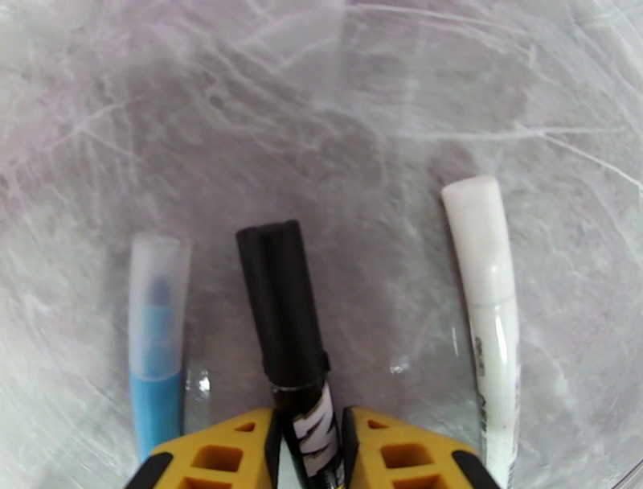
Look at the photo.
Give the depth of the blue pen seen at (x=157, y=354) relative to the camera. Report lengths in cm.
Looks like 7.7 centimetres.
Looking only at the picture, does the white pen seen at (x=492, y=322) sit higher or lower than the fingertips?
In the picture, the white pen seen at (x=492, y=322) appears higher than the fingertips.
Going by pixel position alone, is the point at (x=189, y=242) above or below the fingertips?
The point at (x=189, y=242) appears above the fingertips in the shot.
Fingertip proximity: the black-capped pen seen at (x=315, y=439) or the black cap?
It's the black-capped pen that's closer.
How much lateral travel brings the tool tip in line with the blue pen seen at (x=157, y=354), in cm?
Something like 4.3 centimetres to the left.
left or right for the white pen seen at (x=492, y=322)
Right.
